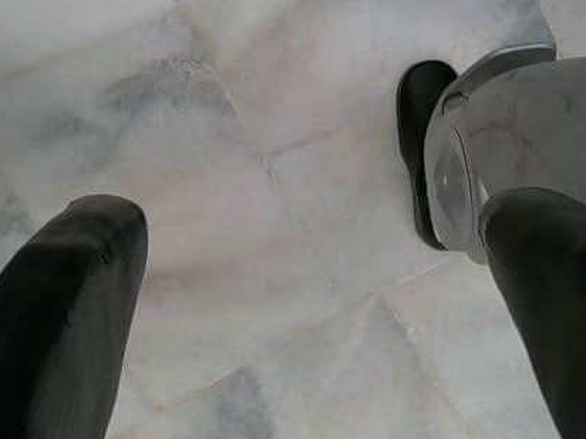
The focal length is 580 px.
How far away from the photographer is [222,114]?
0.612 meters

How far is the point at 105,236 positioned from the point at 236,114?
1.783ft

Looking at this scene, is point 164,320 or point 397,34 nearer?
point 397,34

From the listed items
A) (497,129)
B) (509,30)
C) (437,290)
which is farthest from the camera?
(437,290)

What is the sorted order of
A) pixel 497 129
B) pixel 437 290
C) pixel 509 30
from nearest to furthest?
pixel 497 129 < pixel 509 30 < pixel 437 290

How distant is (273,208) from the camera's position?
24.83 inches

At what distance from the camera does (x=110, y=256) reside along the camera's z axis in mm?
79

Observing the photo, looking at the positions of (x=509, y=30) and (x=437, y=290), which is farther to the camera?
(x=437, y=290)

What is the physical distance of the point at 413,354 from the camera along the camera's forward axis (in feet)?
2.134

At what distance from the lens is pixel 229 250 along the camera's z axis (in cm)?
64.7

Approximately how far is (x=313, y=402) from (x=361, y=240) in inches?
7.89

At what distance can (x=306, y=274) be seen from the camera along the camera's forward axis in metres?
0.644

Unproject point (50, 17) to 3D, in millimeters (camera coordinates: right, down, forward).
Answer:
(-262, -219, 607)

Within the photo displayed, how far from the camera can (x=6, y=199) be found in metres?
0.660

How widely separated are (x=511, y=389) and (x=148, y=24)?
0.557 meters

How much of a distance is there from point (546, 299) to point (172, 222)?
1.936 feet

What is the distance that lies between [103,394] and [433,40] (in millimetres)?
562

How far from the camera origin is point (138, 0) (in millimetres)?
593

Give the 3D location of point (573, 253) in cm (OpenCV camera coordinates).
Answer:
(3.7, 0.4, 7.6)

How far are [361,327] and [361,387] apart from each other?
0.235ft

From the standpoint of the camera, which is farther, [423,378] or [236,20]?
[423,378]

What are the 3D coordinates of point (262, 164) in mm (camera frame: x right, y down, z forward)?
(-33, -60, 621)

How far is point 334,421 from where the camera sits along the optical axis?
68.0 cm
